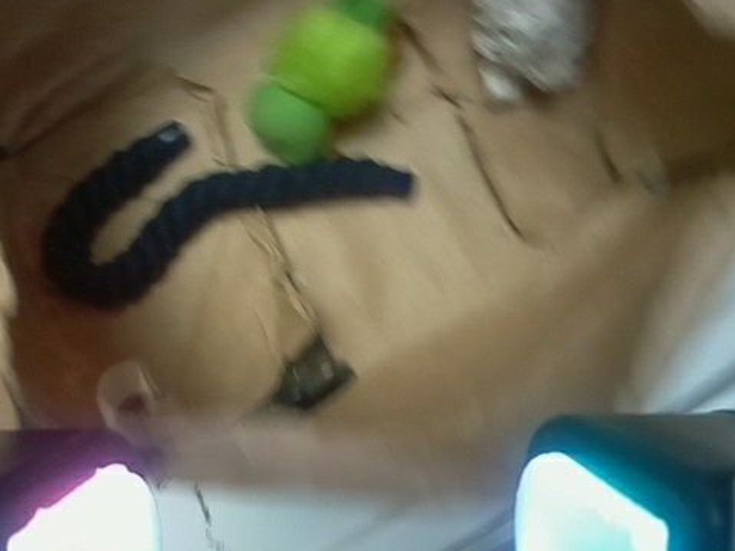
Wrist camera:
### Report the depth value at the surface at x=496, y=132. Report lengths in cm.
Around 25.1 cm

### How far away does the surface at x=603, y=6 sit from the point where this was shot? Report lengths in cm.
Around 21.1 cm

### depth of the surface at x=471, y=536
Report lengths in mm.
Around 231 mm

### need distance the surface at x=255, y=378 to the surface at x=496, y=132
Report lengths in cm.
Around 16.4 cm

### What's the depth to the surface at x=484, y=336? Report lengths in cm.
Around 23.3 cm

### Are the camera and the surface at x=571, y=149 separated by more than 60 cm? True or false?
False

